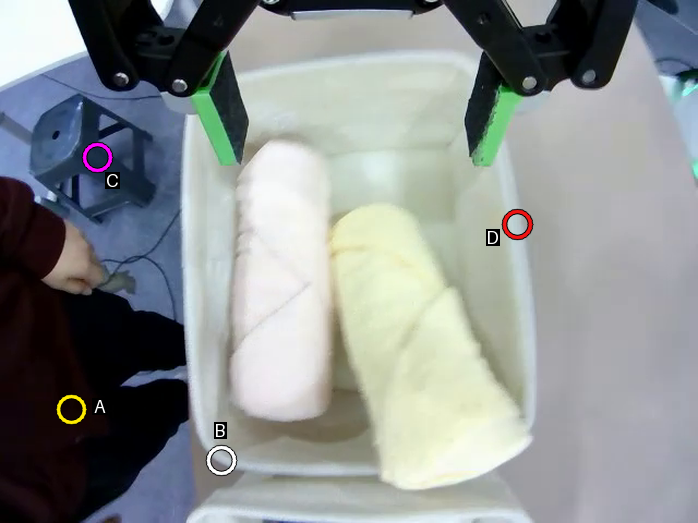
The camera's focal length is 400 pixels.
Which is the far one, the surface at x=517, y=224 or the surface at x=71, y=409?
The surface at x=71, y=409
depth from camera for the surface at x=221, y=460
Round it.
9 in
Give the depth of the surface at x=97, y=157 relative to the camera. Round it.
43 in
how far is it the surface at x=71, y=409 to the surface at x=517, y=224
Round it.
19 in
